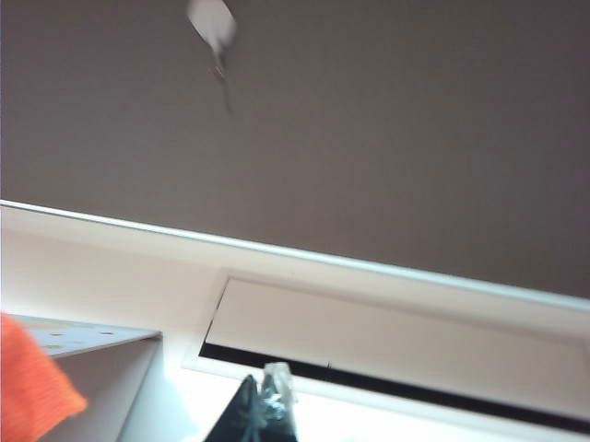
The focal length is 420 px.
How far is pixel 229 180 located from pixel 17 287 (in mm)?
245

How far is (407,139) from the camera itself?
1.119 ft

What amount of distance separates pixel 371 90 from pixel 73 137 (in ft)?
0.920

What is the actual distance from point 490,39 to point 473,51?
0.012 meters

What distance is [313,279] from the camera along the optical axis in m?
0.459

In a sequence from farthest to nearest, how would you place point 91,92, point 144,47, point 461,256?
point 461,256, point 91,92, point 144,47

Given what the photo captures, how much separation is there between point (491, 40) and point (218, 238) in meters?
0.333

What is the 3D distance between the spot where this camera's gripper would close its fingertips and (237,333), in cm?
32.5

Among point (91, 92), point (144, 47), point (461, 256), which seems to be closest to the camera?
point (144, 47)

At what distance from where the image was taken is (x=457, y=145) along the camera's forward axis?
338 millimetres

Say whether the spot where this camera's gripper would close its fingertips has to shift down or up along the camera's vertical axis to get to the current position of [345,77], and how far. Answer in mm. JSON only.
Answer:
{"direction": "up", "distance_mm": 143}

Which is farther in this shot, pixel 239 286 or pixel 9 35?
pixel 239 286

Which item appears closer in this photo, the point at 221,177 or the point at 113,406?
the point at 113,406

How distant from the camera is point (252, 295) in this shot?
0.440 m

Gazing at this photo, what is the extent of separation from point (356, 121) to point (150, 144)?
0.191m

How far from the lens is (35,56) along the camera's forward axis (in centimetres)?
34.1

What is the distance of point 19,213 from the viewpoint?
0.502 m

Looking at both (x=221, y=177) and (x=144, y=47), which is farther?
(x=221, y=177)

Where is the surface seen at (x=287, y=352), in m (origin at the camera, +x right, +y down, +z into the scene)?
(-0.012, 0.126, 0.397)

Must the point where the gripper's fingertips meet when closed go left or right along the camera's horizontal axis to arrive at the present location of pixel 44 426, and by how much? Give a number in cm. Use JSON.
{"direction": "left", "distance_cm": 10.4}

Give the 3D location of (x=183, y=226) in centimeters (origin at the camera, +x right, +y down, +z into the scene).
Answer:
(-12.9, 0.8, 46.6)

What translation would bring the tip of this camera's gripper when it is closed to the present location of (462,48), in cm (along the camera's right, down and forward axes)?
(11.8, -15.3, 18.8)

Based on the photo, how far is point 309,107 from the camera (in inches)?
13.16

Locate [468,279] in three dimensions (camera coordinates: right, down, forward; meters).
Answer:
(0.183, 0.065, 0.457)

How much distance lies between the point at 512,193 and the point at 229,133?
0.250m

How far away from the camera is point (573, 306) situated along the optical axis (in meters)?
0.457

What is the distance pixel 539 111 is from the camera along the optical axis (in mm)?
307
